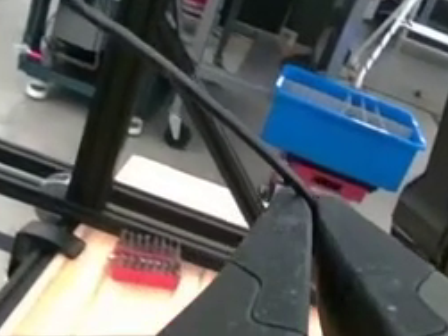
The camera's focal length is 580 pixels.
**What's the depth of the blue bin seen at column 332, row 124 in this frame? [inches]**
78.1

